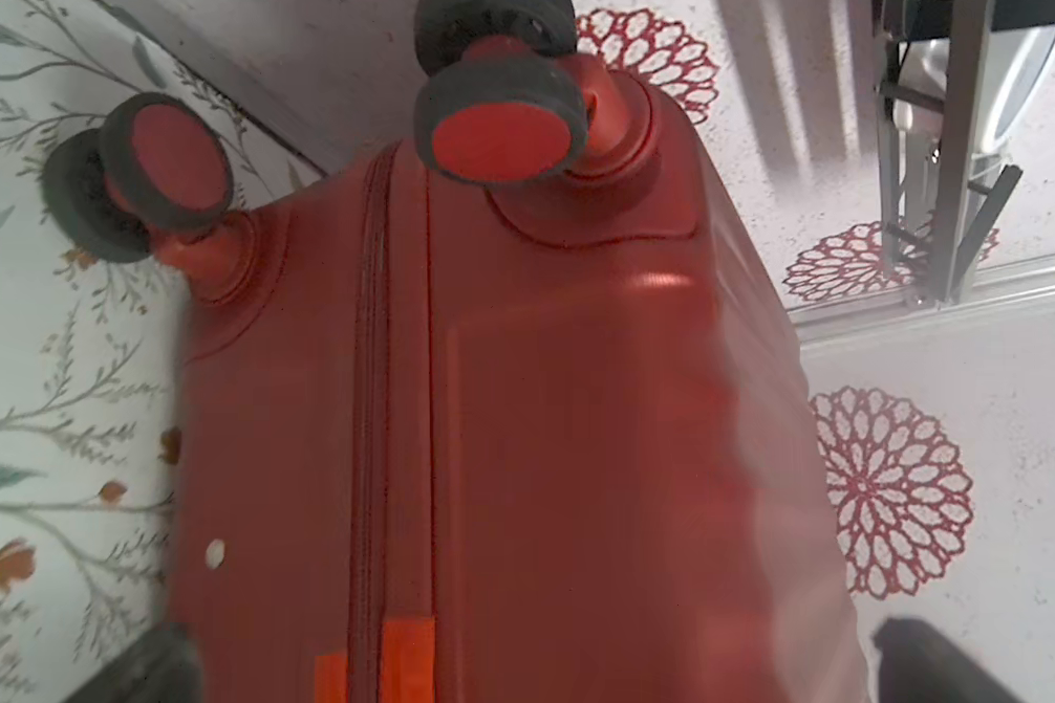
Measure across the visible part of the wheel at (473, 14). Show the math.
Actual size ≈ 5.0 cm
Edge pixels: (414, 24), (571, 0)
Apparent size = √((571 − 414)² + (24 − 0)²) = 159 px
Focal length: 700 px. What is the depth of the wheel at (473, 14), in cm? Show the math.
Depth = focal length × actual size / apparent size = 700 × 5.0 / 159 = 22.0 cm
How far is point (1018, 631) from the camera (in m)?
0.660
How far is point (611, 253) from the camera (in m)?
0.229
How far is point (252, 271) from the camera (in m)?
0.304
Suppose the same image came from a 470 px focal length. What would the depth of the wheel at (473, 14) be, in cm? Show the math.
Depth = focal length × actual size / apparent size = 470 × 5.0 / 159 = 14.8 cm
